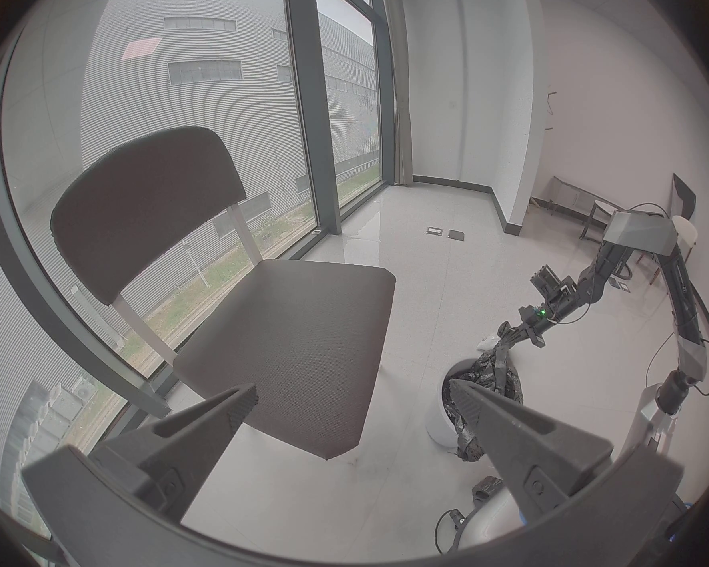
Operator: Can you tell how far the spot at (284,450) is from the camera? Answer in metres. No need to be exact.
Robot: approximately 0.52 metres
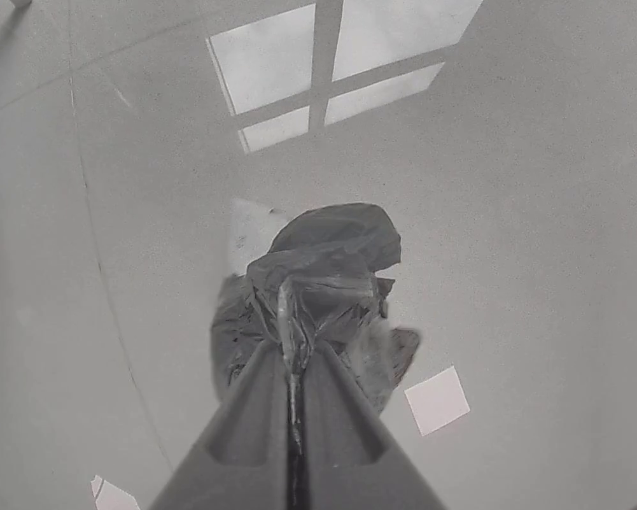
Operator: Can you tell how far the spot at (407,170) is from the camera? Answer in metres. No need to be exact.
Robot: approximately 0.27 metres
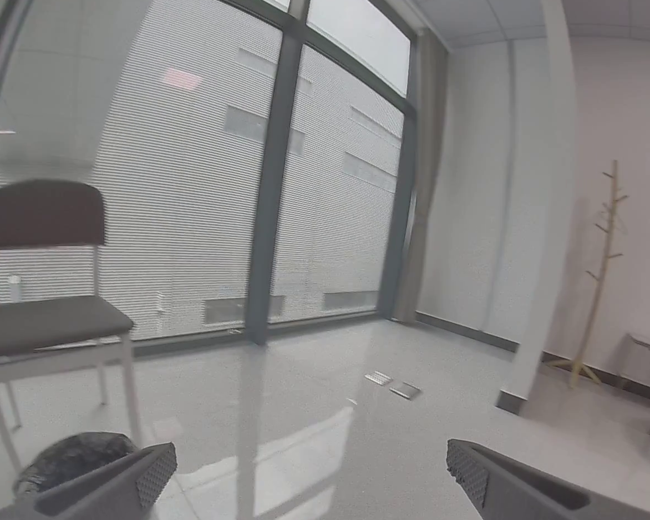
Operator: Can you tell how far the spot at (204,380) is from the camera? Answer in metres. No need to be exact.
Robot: approximately 1.14 metres
